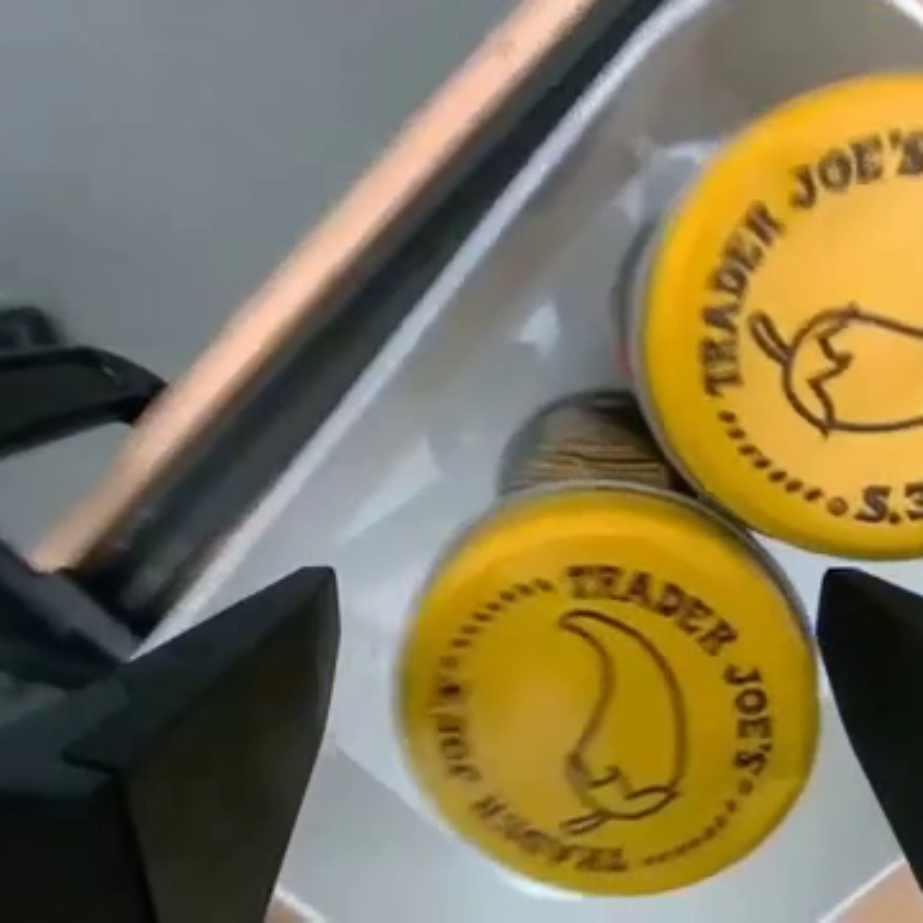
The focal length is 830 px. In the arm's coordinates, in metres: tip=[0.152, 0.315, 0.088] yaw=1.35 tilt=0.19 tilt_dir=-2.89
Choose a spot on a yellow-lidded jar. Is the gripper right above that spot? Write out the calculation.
Yellow-lidded jar: pixel (608, 690)
Going straight down, the gripper lands at: (583, 614)
Offset right in the picture ≈ 0.002 m
Offset up in the picture ≈ -0.002 m
Picture right, in the arm's axes = (cos(yaw), sin(yaw)) = (cos(1.35), sin(1.35)) = (0.219, 0.976)
Picture up, in the arm's axes = (-sin(yaw), cos(yaw)) = (-0.976, 0.219)
Move = offset right * picture right + offset up * picture up = 0.002 * (0.219, 0.976) + (-0.002) * (-0.976, 0.219) = (0.002, 0.002) m
Target = tip + move = (0.152, 0.315) + (0.002, 0.002) = (0.154, 0.317) m
Length of the move = sqrt(0.002^2 + 0.002^2) = 0.003 m
Lined up (within 0.02 m)? 0.003 < 0.02, so yes
